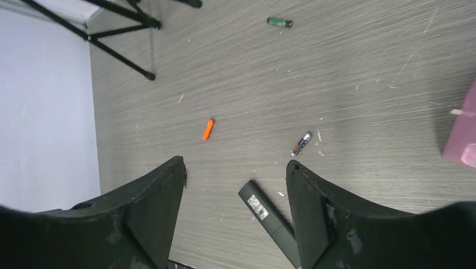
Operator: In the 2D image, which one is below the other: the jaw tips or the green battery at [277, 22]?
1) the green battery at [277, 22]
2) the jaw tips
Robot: 2
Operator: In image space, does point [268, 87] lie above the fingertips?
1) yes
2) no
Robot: 1
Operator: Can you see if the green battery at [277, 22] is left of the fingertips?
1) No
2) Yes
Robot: 1
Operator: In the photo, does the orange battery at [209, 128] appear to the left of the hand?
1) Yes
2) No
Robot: 1
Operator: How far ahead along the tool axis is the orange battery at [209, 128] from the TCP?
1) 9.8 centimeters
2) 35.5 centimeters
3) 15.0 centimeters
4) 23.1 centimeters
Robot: 4
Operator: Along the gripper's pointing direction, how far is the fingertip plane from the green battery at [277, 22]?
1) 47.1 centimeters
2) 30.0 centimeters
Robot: 2
